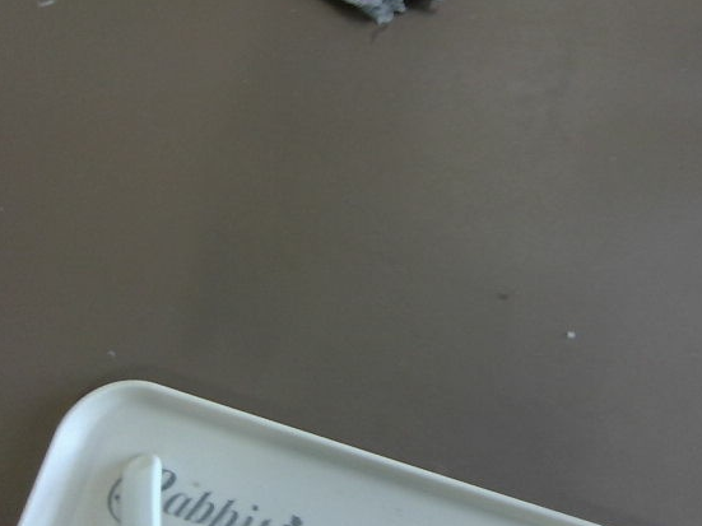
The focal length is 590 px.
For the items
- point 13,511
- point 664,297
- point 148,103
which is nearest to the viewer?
point 13,511

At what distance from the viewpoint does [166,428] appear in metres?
0.280

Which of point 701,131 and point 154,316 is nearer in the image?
point 154,316

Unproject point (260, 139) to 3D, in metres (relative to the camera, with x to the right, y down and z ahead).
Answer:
(-0.049, -0.067, 0.319)

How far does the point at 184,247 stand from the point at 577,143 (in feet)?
0.721

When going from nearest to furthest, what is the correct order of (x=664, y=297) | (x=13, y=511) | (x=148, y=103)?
1. (x=13, y=511)
2. (x=664, y=297)
3. (x=148, y=103)

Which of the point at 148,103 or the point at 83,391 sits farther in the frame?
the point at 148,103

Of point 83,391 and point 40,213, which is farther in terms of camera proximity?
point 40,213

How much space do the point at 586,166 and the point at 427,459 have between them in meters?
0.177

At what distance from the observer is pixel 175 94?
32.4cm

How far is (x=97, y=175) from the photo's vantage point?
0.312 meters

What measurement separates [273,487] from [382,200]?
0.151 metres

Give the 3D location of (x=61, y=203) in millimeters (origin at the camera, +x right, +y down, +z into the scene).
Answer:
(-150, -31, 308)

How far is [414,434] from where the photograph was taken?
11.17 inches

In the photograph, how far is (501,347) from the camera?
0.967 feet

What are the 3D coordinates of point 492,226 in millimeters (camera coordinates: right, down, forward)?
(75, -20, 310)

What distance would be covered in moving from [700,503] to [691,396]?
0.163 ft

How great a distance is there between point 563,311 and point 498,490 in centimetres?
9.4

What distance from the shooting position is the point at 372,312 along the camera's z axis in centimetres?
29.8

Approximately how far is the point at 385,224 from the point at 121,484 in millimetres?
177

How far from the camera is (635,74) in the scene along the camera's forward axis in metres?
0.334

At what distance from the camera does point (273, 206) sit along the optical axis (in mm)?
310

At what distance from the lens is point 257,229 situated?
307mm
